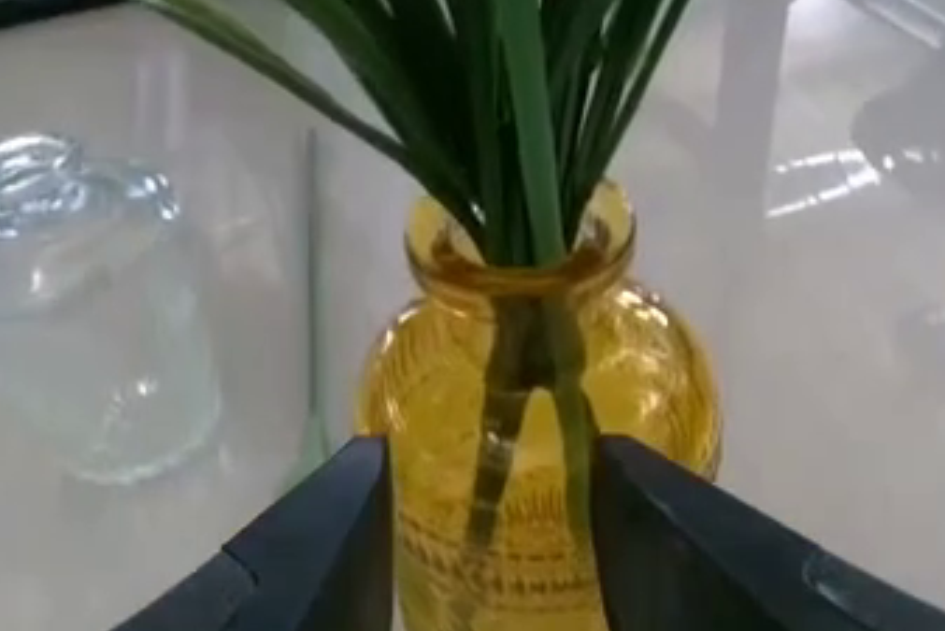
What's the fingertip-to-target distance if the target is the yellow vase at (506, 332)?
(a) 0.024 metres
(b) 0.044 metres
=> a
